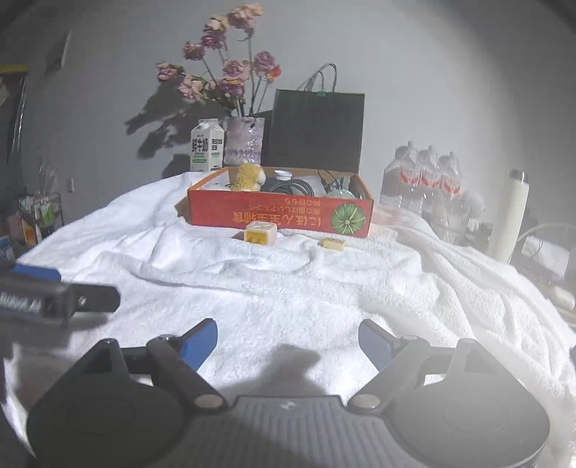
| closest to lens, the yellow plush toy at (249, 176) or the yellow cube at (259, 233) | the yellow cube |
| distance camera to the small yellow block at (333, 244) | 40 centimeters |
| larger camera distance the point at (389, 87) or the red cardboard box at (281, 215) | the point at (389, 87) |
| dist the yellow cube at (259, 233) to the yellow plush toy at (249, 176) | 14 centimeters |
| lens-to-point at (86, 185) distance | 113 centimeters |
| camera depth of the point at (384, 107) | 64 centimeters |
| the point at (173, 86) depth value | 79 centimeters |
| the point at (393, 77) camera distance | 59 centimeters |
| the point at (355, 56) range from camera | 60 centimeters |
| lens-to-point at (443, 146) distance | 62 centimeters |
